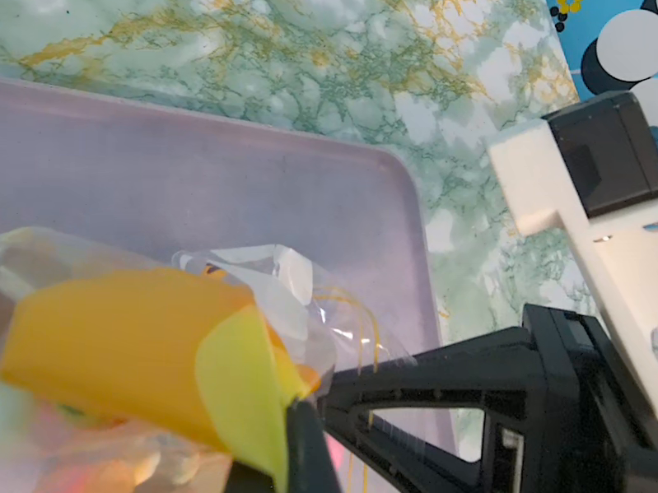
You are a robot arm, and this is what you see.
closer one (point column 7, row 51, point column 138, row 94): point column 7, row 51
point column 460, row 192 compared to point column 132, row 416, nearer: point column 132, row 416
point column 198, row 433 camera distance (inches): 3.4
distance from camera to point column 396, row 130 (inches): 16.9
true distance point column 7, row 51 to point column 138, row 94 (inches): 2.7
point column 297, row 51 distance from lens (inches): 14.6
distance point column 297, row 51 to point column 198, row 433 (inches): 12.7
